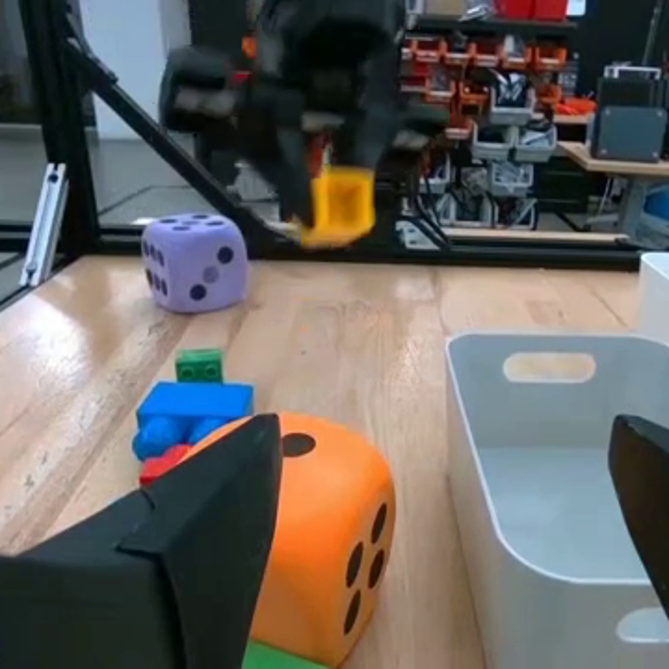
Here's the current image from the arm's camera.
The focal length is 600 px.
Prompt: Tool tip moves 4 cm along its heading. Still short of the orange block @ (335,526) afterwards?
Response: Yes

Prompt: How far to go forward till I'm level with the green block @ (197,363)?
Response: Roughly 28.6 cm

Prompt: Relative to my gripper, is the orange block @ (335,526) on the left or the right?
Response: Left

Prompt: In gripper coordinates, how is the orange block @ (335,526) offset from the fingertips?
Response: 3.2 cm left, 8.5 cm down, 8.4 cm forward

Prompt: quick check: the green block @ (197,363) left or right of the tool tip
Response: Left

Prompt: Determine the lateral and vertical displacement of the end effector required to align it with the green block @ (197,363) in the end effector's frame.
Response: 14.6 cm left, 10.6 cm down

